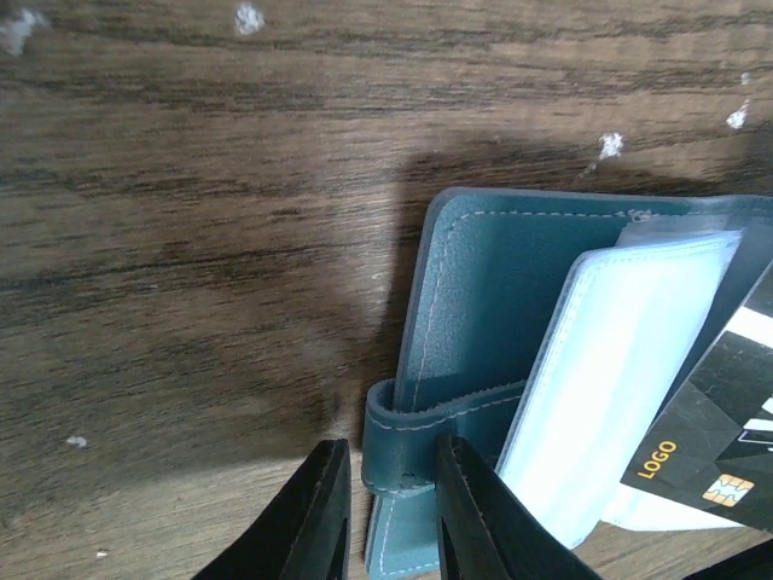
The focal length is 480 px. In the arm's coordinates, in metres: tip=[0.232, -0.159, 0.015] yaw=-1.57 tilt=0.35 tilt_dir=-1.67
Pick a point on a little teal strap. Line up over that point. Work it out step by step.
Little teal strap: pixel (399, 440)
Going straight down, the gripper lands at: (394, 466)
Offset right in the picture: about 0.000 m
Offset up in the picture: about 0.009 m
Picture right, in the arm's axes = (cos(yaw), sin(yaw)) = (cos(-1.57), sin(-1.57)) = (0.001, -1.000)
Picture up, in the arm's axes = (-sin(yaw), cos(yaw)) = (1.000, 0.001)
Move = offset right * picture right + offset up * picture up = 0.000 * (0.001, -1.000) + 0.009 * (1.000, 0.001) = (0.009, 0.000) m
Goal = tip + move = (0.232, -0.159) + (0.009, 0.000) = (0.241, -0.159) m
Length of the move = sqrt(0.009^2 + 0.000^2) = 0.009 m
Lined up already (within 0.02 m)? 0.009 < 0.02, so yes
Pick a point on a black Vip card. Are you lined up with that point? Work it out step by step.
Black Vip card: pixel (704, 458)
Going straight down, the gripper lands at: (394, 466)
Offset right in the picture: about 0.078 m
Offset up in the picture: about -0.016 m
Picture right, in the arm's axes = (cos(yaw), sin(yaw)) = (cos(-1.57), sin(-1.57)) = (0.001, -1.000)
Picture up, in the arm's axes = (-sin(yaw), cos(yaw)) = (1.000, 0.001)
Move = offset right * picture right + offset up * picture up = 0.078 * (0.001, -1.000) + (-0.016) * (1.000, 0.001) = (-0.016, -0.078) m
Goal = tip + move = (0.232, -0.159) + (-0.016, -0.078) = (0.216, -0.237) m
Length of the move = sqrt((-0.016)^2 + (-0.078)^2) = 0.080 m
Lined up (within 0.02 m)? 0.080 >= 0.02, so no
